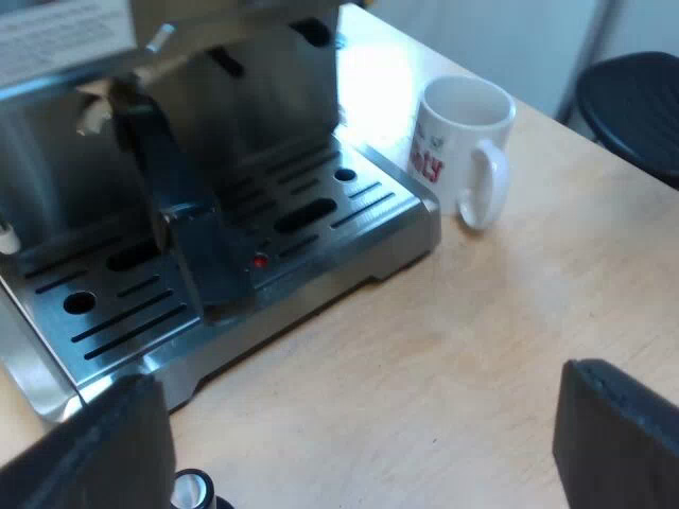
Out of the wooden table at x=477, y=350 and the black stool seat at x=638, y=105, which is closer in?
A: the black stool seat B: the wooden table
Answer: B
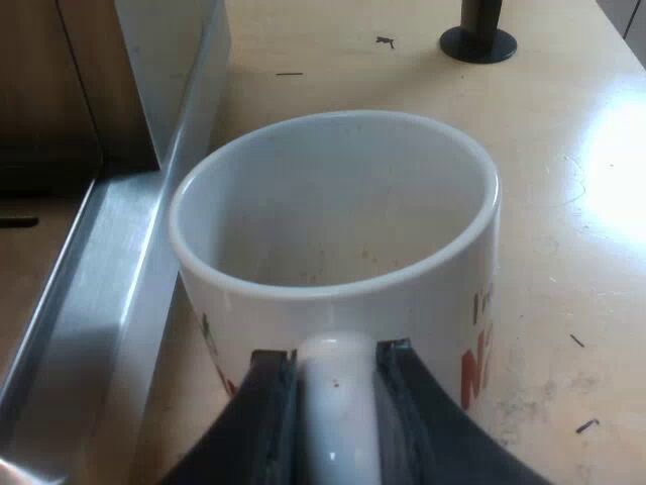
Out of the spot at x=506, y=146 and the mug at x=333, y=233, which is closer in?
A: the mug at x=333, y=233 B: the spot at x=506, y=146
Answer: A
